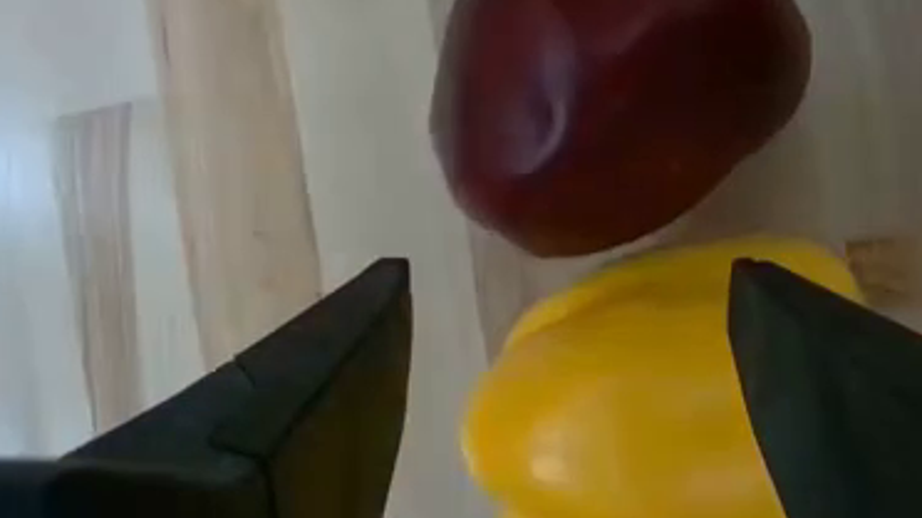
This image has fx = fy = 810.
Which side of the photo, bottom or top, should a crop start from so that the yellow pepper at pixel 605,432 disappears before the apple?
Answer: bottom
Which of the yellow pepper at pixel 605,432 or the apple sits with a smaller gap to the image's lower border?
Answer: the yellow pepper
